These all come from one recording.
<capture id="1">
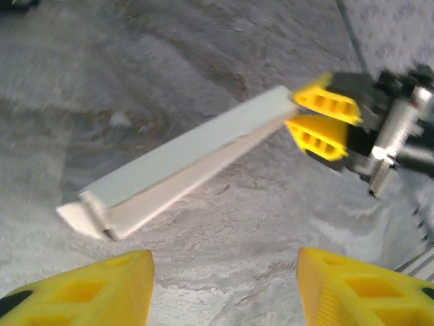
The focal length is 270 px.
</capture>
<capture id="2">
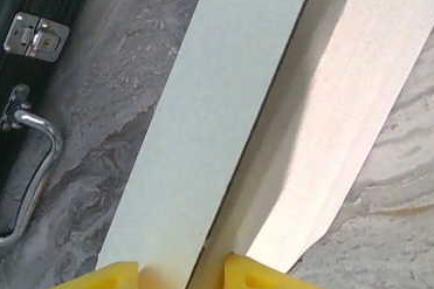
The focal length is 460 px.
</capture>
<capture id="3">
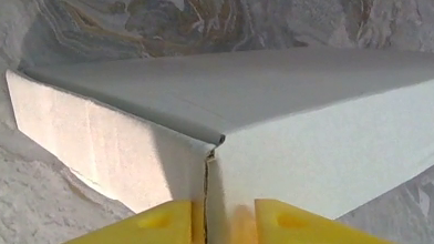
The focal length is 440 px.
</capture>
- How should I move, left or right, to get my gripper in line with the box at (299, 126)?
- Right
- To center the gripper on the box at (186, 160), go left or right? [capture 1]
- Left
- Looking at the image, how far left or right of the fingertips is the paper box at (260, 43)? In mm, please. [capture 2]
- Right by 16 mm
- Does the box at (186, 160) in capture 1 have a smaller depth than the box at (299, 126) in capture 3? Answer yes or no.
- No
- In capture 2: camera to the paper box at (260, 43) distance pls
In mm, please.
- 89 mm
